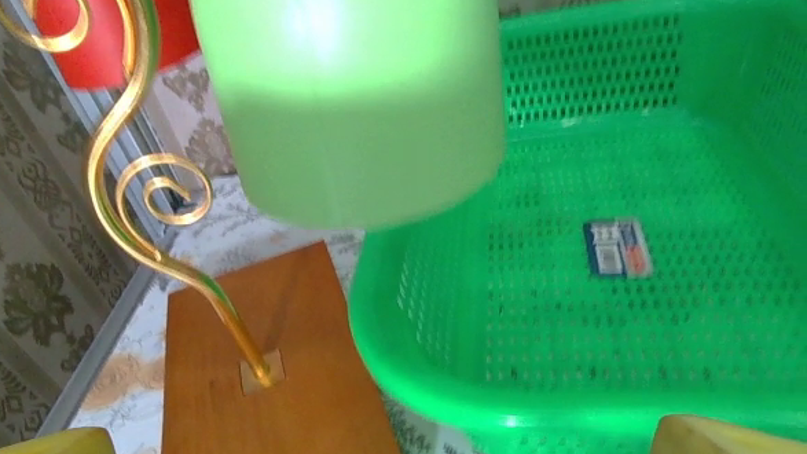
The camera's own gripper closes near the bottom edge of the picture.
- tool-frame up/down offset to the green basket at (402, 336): Down by 0.053 m.
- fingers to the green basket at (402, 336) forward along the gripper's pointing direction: 0.111 m.
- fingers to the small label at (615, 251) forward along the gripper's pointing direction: 0.237 m.
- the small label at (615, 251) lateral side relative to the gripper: Right.
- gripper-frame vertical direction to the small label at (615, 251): Down.
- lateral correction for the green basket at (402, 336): Right by 0.010 m.
